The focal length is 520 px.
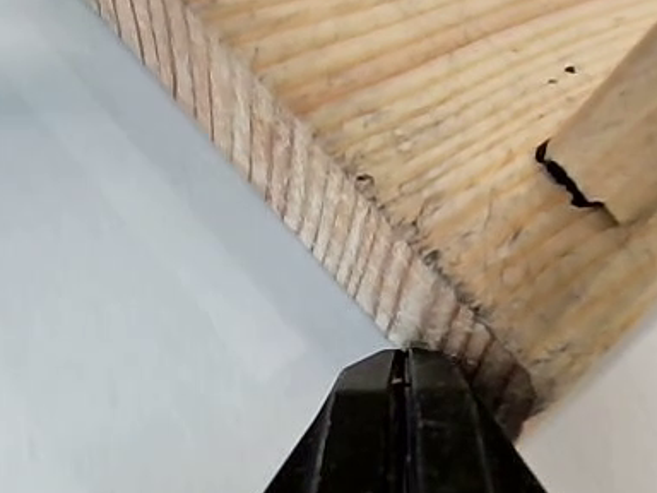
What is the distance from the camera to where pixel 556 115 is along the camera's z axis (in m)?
0.109

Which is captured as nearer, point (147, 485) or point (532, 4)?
point (147, 485)

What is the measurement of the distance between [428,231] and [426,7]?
6.0cm

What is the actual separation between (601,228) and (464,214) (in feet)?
0.090

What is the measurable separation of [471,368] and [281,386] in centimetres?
3.5

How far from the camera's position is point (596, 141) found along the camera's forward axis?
0.090m

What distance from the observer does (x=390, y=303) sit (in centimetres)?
9.5

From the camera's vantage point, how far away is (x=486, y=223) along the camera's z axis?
9.1cm

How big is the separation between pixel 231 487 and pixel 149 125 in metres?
0.081

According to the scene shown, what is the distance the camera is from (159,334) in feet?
0.323

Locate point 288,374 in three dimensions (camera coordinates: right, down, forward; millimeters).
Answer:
(-8, 24, 96)

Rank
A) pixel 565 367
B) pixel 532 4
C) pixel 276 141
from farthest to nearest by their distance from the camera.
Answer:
pixel 532 4 > pixel 276 141 > pixel 565 367

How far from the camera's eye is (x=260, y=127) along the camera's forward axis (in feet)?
0.354

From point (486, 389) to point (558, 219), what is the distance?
0.114ft

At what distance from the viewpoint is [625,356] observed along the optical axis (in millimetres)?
100

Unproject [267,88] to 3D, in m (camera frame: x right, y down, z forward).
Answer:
(-0.010, -0.028, 0.102)

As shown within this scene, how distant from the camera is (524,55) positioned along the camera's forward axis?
122 millimetres

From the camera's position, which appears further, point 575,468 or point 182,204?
point 182,204

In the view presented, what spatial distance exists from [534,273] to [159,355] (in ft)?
0.224

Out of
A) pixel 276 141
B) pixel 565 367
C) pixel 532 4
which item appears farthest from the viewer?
pixel 532 4

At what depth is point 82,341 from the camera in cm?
9.7

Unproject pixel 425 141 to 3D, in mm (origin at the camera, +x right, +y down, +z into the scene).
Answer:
(18, -20, 101)
